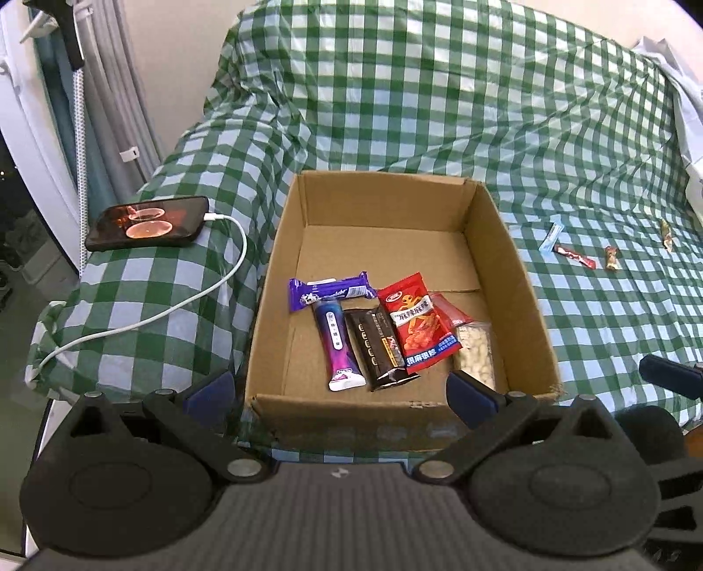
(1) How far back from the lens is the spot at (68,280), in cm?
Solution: 80.5 cm
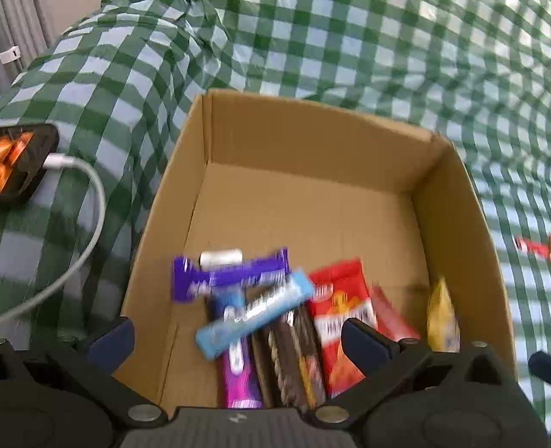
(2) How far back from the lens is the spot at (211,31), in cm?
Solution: 43.2 cm
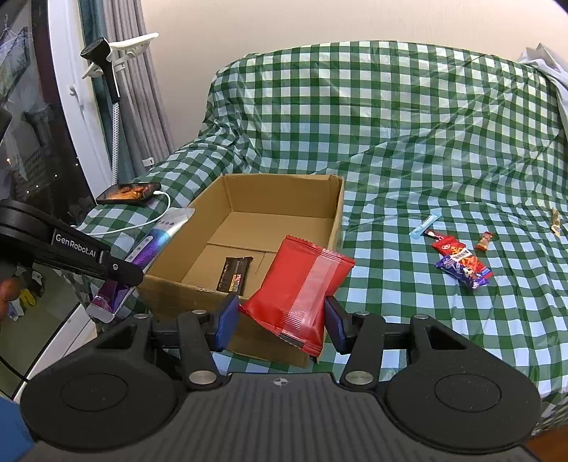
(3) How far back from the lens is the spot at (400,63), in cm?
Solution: 58.5 cm
